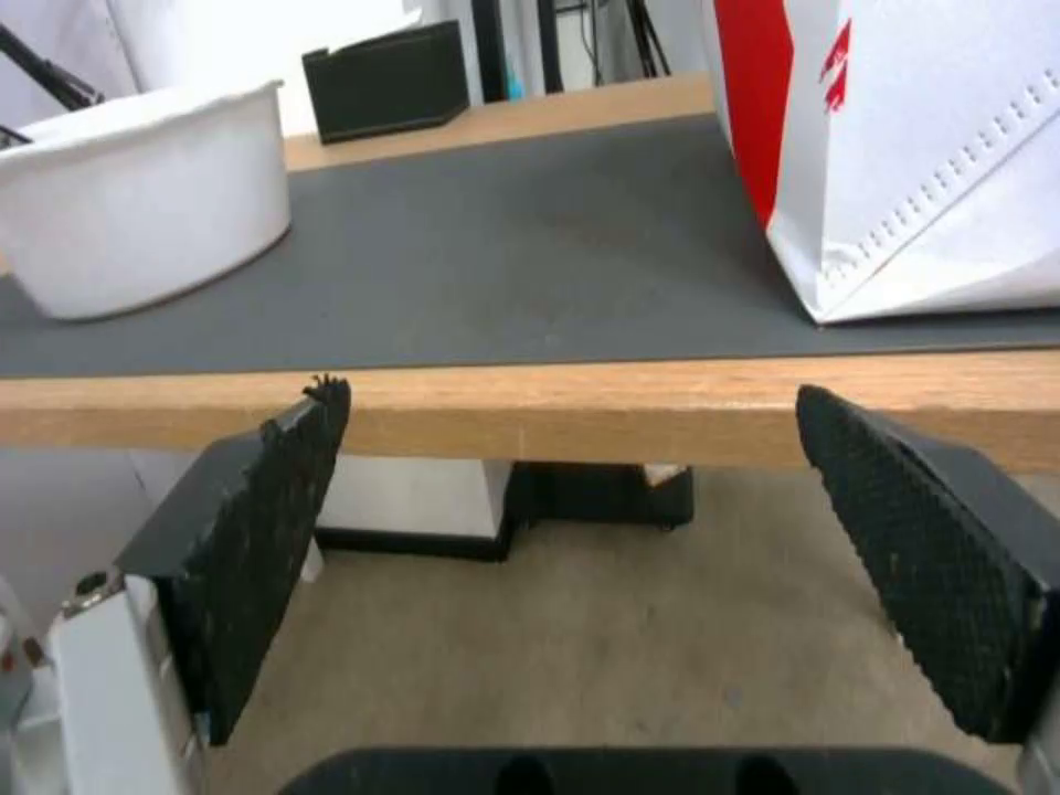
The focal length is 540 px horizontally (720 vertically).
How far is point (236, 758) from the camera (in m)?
1.08
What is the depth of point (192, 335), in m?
0.37
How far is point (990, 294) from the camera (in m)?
0.22
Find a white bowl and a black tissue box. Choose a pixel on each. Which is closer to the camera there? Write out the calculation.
White bowl: at (138, 197), depth ~ 38.4 cm
Black tissue box: at (399, 81), depth ~ 73.4 cm
Comparison: 38.4 < 73.4
Closer: white bowl
